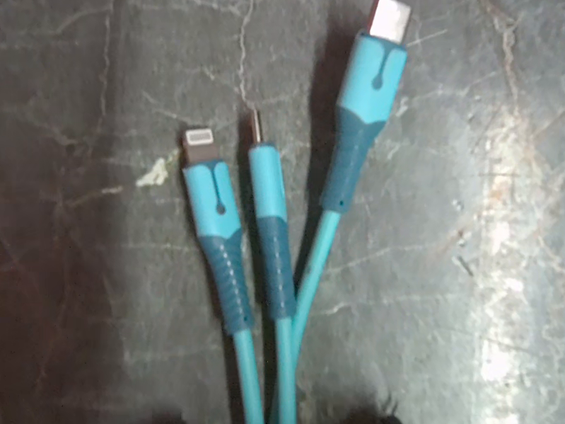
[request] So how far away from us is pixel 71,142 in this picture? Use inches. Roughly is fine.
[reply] 4
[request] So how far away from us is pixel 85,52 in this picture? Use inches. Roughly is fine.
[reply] 4
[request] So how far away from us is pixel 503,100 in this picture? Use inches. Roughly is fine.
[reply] 4
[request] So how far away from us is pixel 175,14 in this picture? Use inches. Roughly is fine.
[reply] 4
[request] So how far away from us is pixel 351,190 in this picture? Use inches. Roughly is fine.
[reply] 4
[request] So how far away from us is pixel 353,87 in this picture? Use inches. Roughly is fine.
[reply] 4
